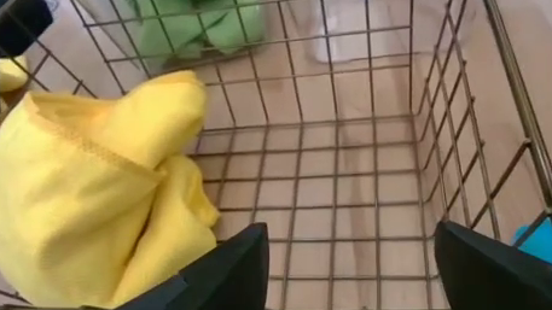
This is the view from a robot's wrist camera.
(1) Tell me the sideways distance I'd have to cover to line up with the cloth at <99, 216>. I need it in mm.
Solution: Roughly 122 mm left for the cloth at <99, 216>.
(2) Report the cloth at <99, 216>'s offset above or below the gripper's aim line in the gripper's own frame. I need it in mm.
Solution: Move 32 mm down.
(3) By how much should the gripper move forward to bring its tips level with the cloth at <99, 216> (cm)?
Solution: 9 cm along the approach axis.
